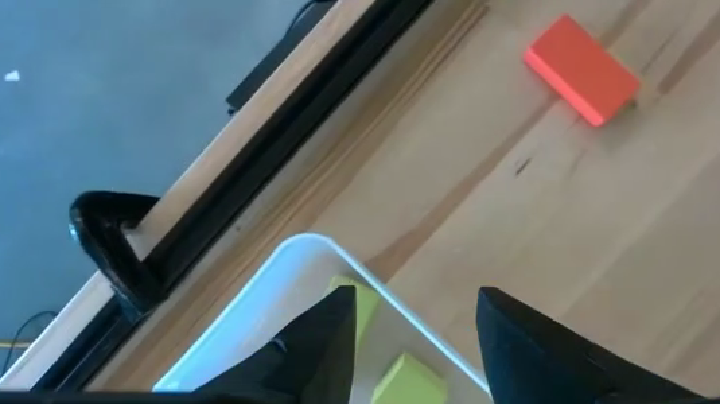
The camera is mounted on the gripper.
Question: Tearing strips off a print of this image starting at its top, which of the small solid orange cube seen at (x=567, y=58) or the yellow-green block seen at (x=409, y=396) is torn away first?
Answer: the small solid orange cube

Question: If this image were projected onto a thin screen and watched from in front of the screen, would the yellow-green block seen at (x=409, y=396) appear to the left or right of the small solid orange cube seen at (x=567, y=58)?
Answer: left

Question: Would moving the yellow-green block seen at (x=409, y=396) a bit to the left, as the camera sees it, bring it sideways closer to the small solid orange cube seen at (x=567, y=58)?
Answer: no

